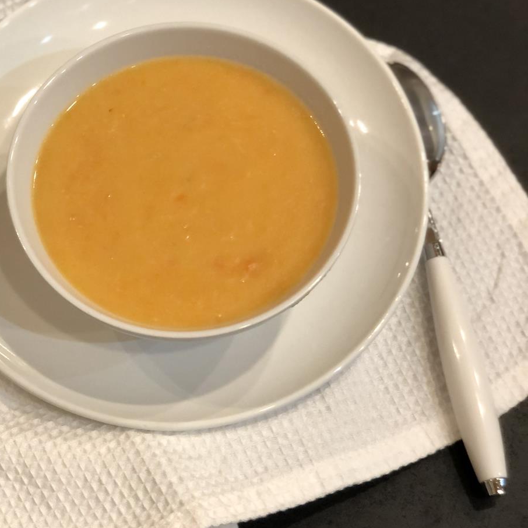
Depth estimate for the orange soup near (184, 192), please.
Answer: 19 inches.
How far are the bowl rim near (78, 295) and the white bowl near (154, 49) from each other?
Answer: 5 inches.
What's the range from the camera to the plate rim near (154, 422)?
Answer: 19 inches.
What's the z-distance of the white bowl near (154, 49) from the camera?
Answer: 20 inches.
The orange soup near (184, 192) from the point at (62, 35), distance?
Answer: 4 inches.
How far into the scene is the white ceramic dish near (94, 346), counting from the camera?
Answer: 19 inches.
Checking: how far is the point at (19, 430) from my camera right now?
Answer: 20 inches.
